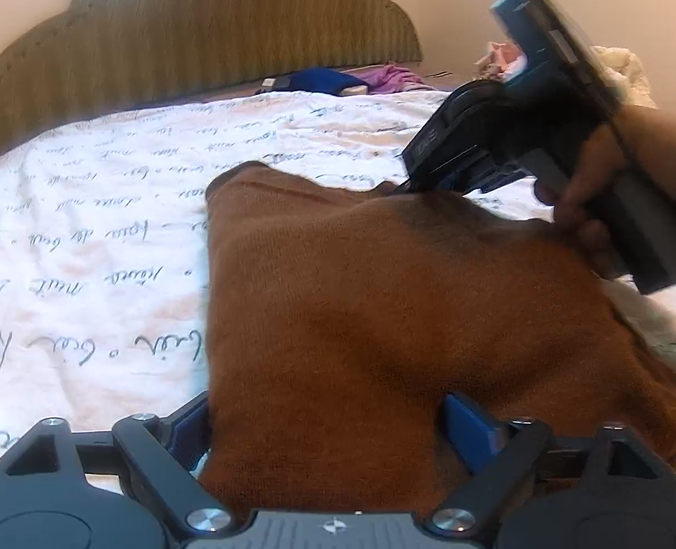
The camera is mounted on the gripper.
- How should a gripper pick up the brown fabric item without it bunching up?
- Pinch two corners and lift slowly.
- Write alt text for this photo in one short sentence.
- A hand holding a black gripper device works on a brown cloth on a bed, seen from another gripper.
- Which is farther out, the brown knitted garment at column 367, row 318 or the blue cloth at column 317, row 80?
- The blue cloth.
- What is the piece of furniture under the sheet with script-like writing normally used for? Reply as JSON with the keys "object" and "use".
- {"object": "bed", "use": "sleeping or resting"}
